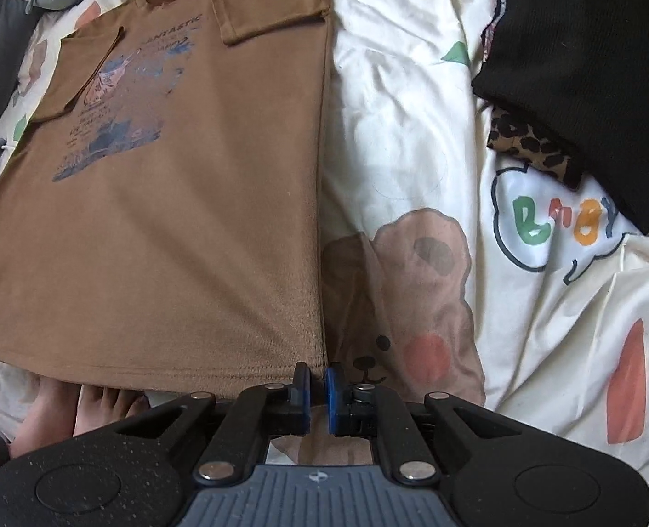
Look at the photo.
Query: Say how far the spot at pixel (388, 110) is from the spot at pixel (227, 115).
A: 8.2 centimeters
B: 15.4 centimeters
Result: B: 15.4 centimeters
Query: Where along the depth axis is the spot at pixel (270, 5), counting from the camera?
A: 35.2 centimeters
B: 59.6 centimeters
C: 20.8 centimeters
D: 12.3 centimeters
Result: A: 35.2 centimeters
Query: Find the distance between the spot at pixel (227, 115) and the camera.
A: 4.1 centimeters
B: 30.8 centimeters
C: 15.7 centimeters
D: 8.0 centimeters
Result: B: 30.8 centimeters
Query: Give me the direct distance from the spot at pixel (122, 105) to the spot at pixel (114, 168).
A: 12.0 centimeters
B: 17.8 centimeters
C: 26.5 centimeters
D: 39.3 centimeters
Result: A: 12.0 centimeters
